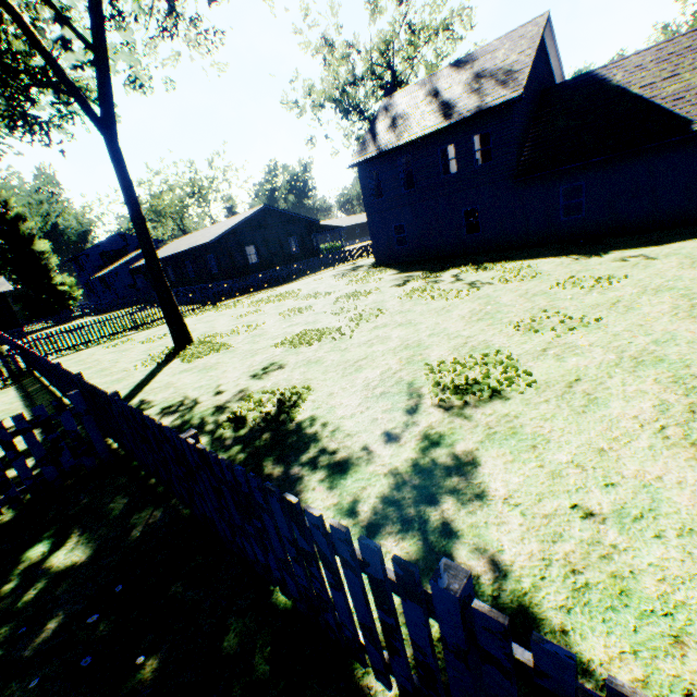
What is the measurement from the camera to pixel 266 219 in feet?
106

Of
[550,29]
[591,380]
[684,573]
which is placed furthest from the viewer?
[550,29]

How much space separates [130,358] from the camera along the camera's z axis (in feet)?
43.5

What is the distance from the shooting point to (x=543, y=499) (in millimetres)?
3180

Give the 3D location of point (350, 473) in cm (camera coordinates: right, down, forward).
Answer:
(2, 147, 412)

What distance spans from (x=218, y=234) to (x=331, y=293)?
16.3m

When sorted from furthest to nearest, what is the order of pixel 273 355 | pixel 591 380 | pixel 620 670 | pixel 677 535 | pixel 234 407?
pixel 273 355 > pixel 234 407 > pixel 591 380 > pixel 677 535 > pixel 620 670

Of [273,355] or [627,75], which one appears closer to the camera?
[273,355]

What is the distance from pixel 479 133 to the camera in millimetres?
18234

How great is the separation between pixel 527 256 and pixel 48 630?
17.6 metres

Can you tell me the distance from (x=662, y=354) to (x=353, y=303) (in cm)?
1012

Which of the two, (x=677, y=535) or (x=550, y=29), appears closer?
(x=677, y=535)

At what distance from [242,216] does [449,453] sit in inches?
1305

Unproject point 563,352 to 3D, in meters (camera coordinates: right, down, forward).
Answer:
(3.63, 0.06, 5.88)

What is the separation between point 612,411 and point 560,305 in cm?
478

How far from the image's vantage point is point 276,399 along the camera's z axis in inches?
262

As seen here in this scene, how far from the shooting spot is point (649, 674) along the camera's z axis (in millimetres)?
1935

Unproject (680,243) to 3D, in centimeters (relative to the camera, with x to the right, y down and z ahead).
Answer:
(1092, -346, 1148)

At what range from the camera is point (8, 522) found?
15.5 feet

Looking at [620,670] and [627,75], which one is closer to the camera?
[620,670]

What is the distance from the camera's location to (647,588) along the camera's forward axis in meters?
2.33

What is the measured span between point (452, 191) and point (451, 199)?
47 centimetres

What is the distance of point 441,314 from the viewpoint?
9.70 m
